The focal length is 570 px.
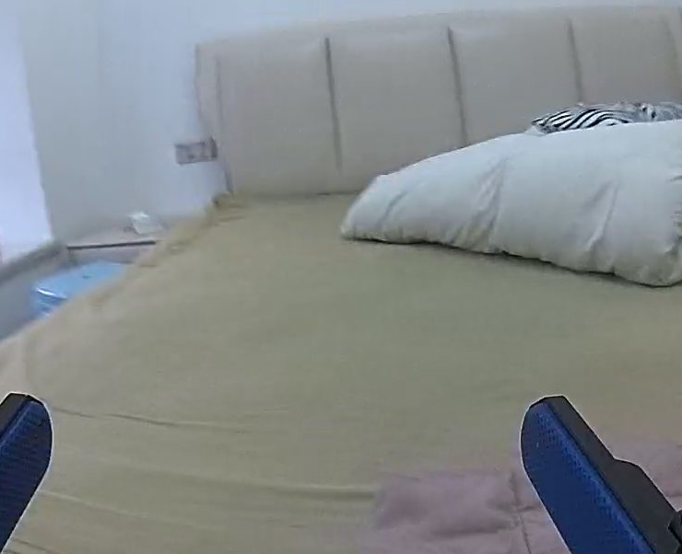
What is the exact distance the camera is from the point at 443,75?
1.82 metres

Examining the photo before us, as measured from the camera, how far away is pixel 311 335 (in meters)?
0.85

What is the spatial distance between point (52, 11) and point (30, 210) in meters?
0.81

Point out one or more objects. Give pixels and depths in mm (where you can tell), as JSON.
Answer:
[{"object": "folded white duvet", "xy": [571, 200], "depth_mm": 958}, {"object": "padded headboard", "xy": [442, 89], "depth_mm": 1832}, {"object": "beige bed", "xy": [258, 347], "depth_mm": 822}, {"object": "zebra-print pillow", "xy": [590, 117]}]

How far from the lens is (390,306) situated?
0.94 meters

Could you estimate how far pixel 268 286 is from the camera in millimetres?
1110

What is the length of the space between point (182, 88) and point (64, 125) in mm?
499

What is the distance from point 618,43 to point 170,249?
5.457ft

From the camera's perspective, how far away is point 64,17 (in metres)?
1.94

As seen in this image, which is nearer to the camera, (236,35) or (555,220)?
(555,220)

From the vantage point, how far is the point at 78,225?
6.877ft

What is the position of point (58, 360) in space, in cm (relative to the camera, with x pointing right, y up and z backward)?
(-43.5, -13.6, -80.2)

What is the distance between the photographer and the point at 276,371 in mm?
744

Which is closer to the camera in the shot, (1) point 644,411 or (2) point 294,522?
(2) point 294,522

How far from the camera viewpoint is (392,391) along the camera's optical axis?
66.4 centimetres

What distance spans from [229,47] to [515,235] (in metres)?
1.38

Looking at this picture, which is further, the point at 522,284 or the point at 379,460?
the point at 522,284

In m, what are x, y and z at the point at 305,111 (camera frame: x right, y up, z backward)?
(-0.119, 0.574, -1.921)
